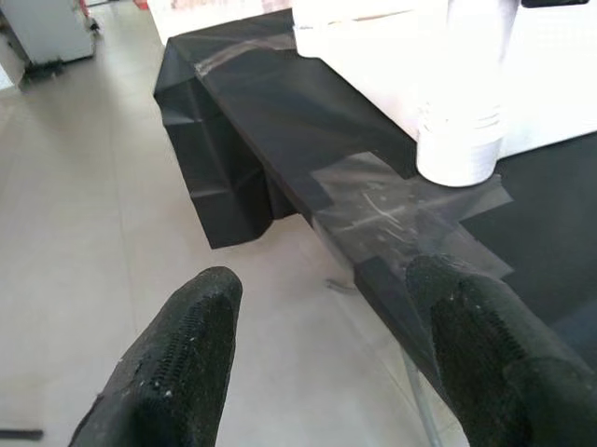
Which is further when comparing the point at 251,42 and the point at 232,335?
the point at 251,42

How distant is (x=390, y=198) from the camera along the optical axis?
26.7 cm

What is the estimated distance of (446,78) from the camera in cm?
23.4

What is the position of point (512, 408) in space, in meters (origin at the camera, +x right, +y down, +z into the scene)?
(0.034, 0.030, 0.061)

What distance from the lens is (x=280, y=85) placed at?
442 millimetres

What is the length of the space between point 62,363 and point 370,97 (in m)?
0.969

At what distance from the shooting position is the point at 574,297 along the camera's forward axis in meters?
0.192

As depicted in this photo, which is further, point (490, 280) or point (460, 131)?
point (460, 131)

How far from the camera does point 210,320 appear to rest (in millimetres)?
78

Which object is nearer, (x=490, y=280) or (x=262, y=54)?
(x=490, y=280)

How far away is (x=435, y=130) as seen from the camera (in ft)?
0.849

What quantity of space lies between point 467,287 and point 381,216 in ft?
0.594

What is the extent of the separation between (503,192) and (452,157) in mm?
41

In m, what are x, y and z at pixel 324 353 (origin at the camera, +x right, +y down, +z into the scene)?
(0.050, 0.303, 0.888)

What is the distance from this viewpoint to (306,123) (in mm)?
365

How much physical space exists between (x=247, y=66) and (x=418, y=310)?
0.482 m

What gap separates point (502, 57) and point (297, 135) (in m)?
0.179

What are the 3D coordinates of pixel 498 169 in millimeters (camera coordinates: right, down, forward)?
(141, -40, 273)

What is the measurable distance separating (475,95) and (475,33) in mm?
37

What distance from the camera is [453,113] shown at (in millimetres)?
244

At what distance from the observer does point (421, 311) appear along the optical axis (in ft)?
0.296

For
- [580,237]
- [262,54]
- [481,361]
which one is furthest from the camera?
[262,54]

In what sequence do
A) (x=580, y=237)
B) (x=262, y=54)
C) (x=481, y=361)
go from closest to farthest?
(x=481, y=361) < (x=580, y=237) < (x=262, y=54)
